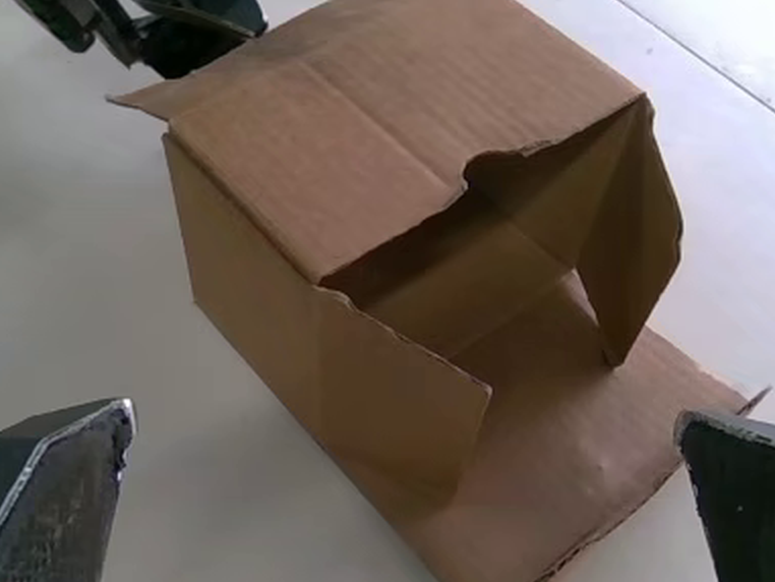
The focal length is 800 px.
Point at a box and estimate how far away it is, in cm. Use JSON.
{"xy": [430, 379], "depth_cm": 16.8}
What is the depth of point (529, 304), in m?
0.238
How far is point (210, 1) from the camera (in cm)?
21.9
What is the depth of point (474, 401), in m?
0.165
